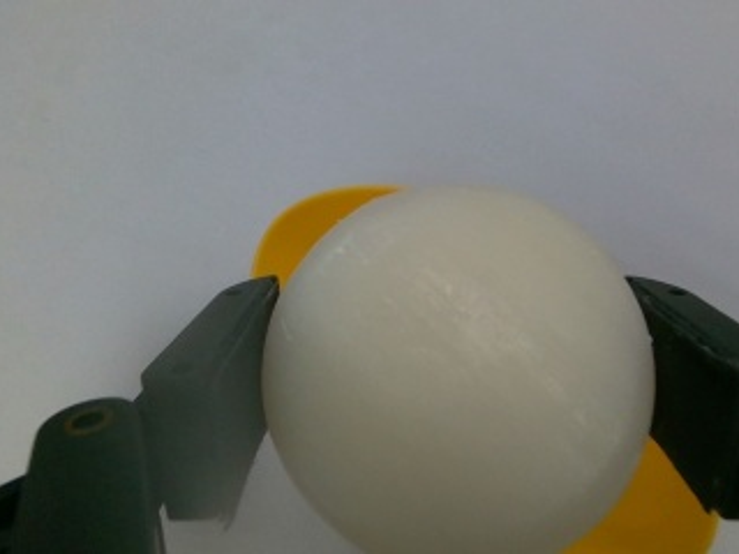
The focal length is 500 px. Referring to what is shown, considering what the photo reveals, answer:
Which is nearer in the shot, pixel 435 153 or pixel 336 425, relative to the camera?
pixel 336 425

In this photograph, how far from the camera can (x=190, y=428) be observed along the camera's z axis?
6.8 cm

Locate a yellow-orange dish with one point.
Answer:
[315,227]

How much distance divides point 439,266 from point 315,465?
36 mm

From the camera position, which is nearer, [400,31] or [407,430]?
[407,430]

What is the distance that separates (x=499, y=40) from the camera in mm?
225

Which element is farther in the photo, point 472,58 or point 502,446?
point 472,58

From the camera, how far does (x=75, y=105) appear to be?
248 mm

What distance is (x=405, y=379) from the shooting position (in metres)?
0.072

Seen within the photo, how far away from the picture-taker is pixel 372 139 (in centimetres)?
21.5

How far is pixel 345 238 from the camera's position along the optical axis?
8.2 centimetres

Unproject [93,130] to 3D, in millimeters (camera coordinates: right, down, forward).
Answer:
(-127, -68, 240)

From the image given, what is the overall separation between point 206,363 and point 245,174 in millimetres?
162

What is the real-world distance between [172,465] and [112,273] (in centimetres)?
16.4

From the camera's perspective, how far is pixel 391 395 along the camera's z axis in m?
0.072

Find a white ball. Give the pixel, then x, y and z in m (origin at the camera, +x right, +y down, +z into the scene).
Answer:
(460, 382), at (0.013, 0.015, 0.070)

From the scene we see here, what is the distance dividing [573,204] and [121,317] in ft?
0.601

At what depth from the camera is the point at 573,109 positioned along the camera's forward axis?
0.206 meters

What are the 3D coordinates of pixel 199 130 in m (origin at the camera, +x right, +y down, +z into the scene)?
(-0.076, -0.066, 0.231)
